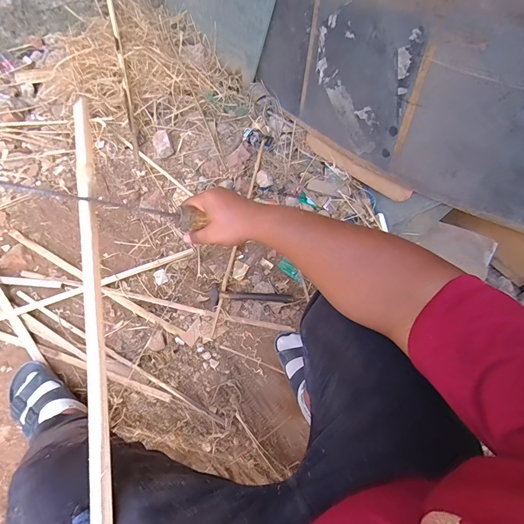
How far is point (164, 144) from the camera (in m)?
1.10
